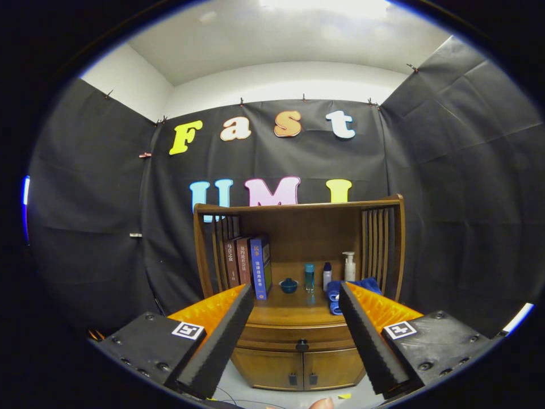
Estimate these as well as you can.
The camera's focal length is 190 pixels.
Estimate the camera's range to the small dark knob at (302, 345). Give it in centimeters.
39.0 cm
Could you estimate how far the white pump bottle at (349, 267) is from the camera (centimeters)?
63.4 cm
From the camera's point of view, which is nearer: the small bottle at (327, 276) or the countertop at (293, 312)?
the countertop
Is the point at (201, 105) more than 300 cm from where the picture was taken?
nope
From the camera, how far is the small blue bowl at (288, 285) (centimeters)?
64.9 cm
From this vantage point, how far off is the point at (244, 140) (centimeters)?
123.2 cm
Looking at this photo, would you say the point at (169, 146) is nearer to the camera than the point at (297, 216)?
nope
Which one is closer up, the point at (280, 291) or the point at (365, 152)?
the point at (280, 291)
